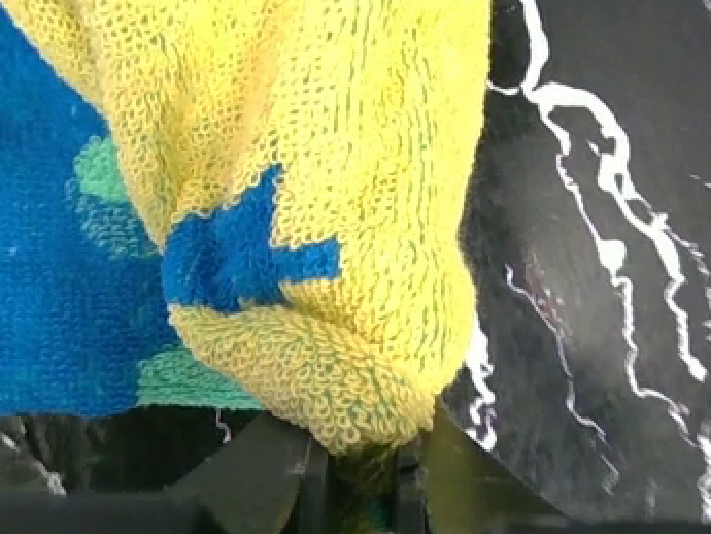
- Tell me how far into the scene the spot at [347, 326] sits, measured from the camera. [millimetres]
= 102
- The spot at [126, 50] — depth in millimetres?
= 103
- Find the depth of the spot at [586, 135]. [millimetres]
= 180
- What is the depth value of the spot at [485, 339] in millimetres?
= 174
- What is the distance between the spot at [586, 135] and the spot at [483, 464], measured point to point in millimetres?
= 109
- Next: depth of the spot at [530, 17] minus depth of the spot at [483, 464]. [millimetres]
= 82
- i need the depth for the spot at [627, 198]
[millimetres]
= 184
